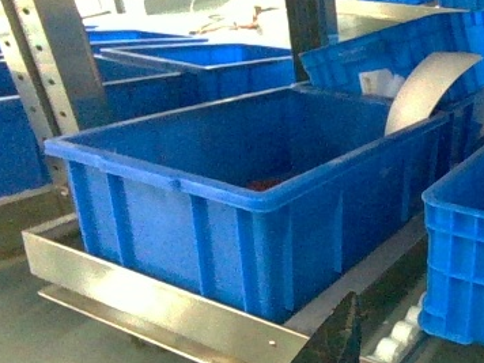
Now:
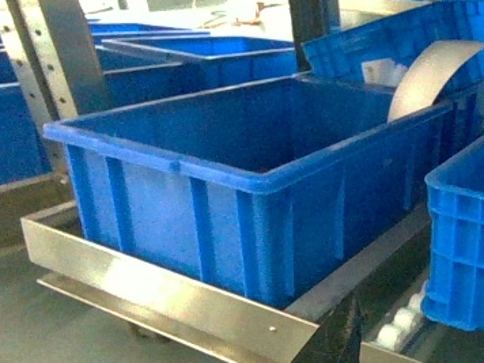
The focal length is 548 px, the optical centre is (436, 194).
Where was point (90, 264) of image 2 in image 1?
[91, 277]
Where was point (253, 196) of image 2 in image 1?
[253, 214]
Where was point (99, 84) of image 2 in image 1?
[99, 97]
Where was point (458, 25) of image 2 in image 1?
[455, 36]
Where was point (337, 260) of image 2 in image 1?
[336, 273]
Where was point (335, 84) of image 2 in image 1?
[333, 95]
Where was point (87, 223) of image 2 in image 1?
[88, 237]
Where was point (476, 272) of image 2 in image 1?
[472, 287]
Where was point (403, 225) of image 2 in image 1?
[400, 236]
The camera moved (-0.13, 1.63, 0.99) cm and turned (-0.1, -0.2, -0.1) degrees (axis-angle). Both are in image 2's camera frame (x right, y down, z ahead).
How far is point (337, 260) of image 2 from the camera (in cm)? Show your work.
Match in image 1: (336, 273)
Lens distortion: small
Corrected for the turn = (336, 273) rotated by (0.1, 0.2, 0.1) degrees = (338, 272)
Parallax in y = 272 - 260 = 12 px
Pixels from centre = 272 - 194 = 78 px
Depth = (focal length * move down - pixels from centre * move ahead) / parallax = (548 * 1.63 - 78 * 0.99) / 12 = (893.24 - 77.22) / 12 = 816.02 / 12 = 68.0 cm
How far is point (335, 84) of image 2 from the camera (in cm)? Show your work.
Match in image 1: (333, 95)
Lens distortion: small
Corrected for the turn = (333, 95) rotated by (0.1, 0.2, 0.1) degrees = (335, 94)
Parallax in y = 94 - 84 = 10 px
Pixels from centre = 94 - 194 = -100 px
Depth = (focal length * move down - pixels from centre * move ahead) / parallax = (548 * 1.63 - (-100) * 0.99) / 10 = (893.24 - (-99)) / 10 = 992.24 / 10 = 99.2 cm
